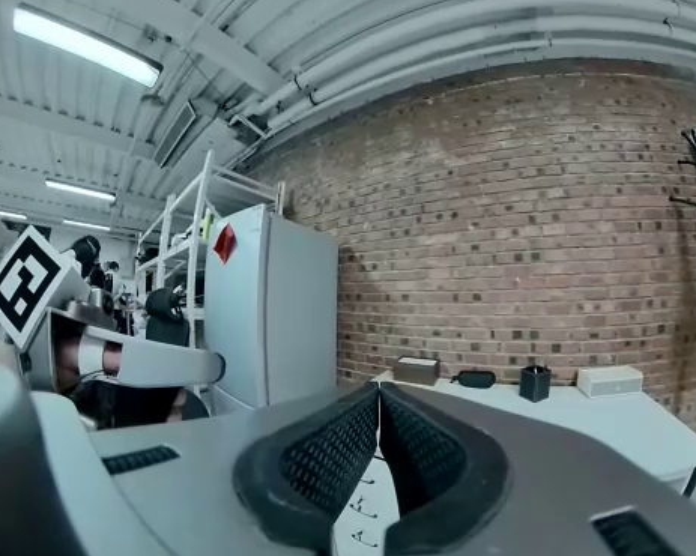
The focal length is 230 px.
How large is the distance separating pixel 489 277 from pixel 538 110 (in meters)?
0.973

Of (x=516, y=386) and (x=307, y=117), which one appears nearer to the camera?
(x=516, y=386)

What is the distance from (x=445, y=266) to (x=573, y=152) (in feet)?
2.928

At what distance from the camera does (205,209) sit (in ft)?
4.473

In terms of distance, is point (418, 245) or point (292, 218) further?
point (292, 218)

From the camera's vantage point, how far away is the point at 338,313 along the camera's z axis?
140.1cm

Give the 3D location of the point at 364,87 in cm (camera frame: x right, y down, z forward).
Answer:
(7.3, -123.2, 120.7)

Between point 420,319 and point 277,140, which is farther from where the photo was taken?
point 277,140

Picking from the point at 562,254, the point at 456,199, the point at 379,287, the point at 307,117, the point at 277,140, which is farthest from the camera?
the point at 277,140

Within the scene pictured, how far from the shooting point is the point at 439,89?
1107 mm

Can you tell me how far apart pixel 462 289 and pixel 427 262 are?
22.3 centimetres

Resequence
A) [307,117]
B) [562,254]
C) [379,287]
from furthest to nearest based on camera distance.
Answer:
1. [307,117]
2. [379,287]
3. [562,254]

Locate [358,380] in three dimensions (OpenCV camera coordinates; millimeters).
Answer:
(53, 614, 1292)

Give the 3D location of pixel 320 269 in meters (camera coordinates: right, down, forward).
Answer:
(-0.146, -0.044, 1.219)

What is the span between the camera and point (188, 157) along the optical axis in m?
2.047

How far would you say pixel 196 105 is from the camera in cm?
151.7

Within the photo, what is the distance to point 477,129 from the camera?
38.44 inches

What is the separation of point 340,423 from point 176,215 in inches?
95.12

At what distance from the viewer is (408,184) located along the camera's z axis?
3.921 feet

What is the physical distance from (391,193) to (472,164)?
1.570 ft

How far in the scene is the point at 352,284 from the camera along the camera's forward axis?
136.0 centimetres

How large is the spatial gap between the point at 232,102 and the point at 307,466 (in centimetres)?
258.2

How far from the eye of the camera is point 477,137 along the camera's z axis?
977 millimetres
